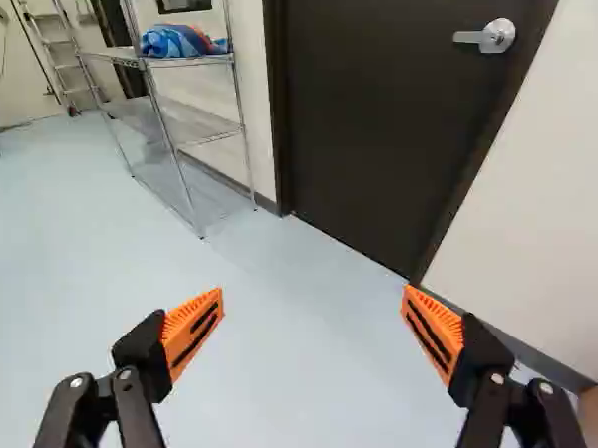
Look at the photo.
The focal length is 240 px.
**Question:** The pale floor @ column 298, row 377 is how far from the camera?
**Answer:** 77.2 cm.

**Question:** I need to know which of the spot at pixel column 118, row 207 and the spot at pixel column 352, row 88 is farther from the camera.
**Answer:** The spot at pixel column 118, row 207.

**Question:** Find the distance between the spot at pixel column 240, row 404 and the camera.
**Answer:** 71.2 cm.

